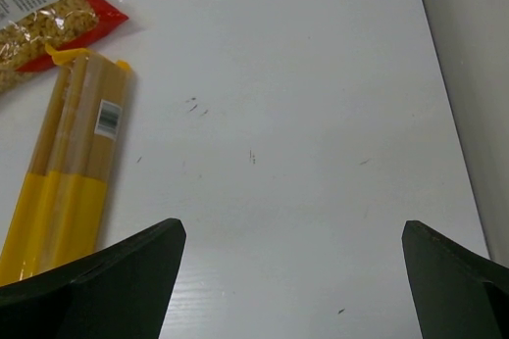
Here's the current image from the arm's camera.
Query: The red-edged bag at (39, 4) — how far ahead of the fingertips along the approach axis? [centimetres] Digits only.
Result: 31.0
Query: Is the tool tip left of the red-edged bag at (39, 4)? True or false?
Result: False
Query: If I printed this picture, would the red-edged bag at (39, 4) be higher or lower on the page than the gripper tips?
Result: Higher
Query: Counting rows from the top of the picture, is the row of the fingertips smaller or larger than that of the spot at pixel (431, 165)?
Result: Larger
